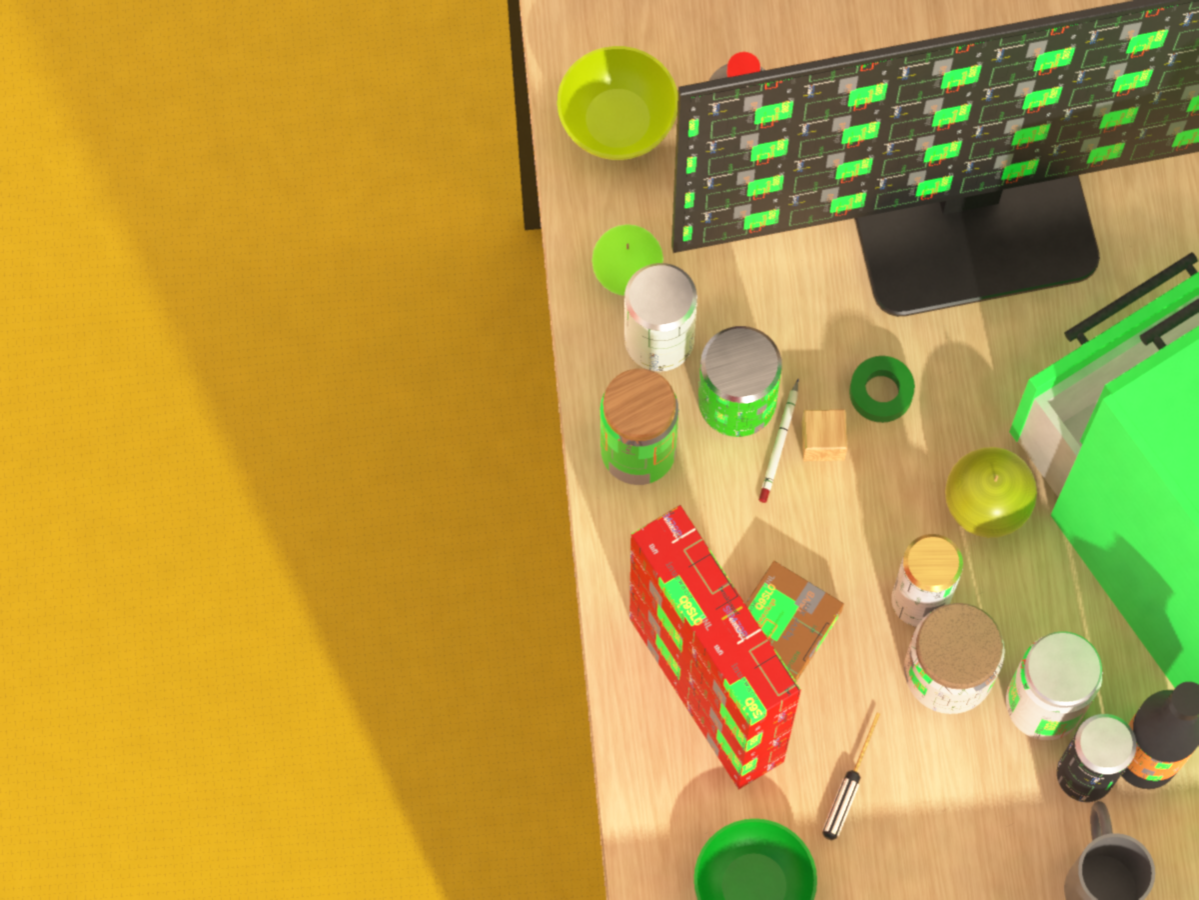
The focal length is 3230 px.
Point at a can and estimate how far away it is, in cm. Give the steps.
Location: (1096, 758)
Opposite edges: (1071, 741), (1120, 774)
Size in pixels = sqrt((1120 - 1071)^2 + (774 - 741)^2) = 59 px
Real size ≈ 5.0 cm
Depth = focal length * real size / size in pixels = 3230 * 5.0 / 59 = 273.7 cm
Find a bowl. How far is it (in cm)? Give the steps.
Location: (617, 102)
Opposite edges: (617, 46), (617, 159)
Size in pixels = 159 - 46 = 113 px
Real size ≈ 10.9 cm
Depth = focal length * real size / size in pixels = 3230 * 10.9 / 113 = 311.6 cm
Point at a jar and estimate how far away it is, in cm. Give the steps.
Location: (1054, 685)
Opposite edges: (1018, 667), (1090, 703)
Size in pixels = sqrt((1090 - 1018)^2 + (703 - 667)^2) = 80 px
Real size ≈ 7.1 cm
Depth = focal length * real size / size in pixels = 3230 * 7.1 / 80 = 286.7 cm
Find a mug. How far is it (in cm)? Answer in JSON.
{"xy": [1110, 864], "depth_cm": 290.4}
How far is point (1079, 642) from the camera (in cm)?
283.0
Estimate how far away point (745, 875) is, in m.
2.903
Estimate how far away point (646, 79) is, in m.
3.122
